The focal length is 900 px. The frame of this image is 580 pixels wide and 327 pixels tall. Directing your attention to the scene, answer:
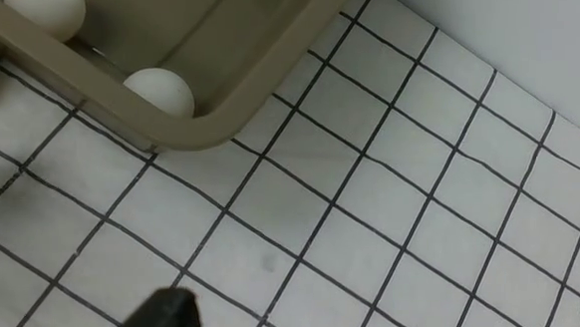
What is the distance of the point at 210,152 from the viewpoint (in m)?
0.513

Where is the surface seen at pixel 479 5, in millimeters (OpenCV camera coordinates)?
(121, -101, 567)

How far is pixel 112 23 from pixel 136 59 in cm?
2.6

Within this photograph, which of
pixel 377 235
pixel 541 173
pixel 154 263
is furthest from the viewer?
pixel 541 173

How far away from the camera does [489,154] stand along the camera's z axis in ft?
1.870

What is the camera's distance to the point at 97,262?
1.539 feet

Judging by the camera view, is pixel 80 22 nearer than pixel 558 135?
Yes

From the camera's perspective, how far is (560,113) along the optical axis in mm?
599

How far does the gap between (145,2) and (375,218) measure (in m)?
0.184

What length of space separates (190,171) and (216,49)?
0.257 ft

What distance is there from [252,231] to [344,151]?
80mm

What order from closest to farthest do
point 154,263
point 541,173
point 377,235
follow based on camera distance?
1. point 154,263
2. point 377,235
3. point 541,173

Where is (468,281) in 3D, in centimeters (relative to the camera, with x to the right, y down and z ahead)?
(10.5, 7.0, 52.9)

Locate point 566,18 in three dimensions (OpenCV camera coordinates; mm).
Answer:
(169, -88, 537)

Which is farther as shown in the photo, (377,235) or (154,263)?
(377,235)

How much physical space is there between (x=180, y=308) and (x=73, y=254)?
1.219ft

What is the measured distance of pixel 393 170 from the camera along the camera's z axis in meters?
0.544

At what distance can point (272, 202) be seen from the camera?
0.512 metres

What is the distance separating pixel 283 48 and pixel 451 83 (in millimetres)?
180

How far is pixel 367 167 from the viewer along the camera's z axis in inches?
21.25

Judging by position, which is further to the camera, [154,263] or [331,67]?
[331,67]

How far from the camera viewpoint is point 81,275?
1.524ft

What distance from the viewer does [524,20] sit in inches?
21.87
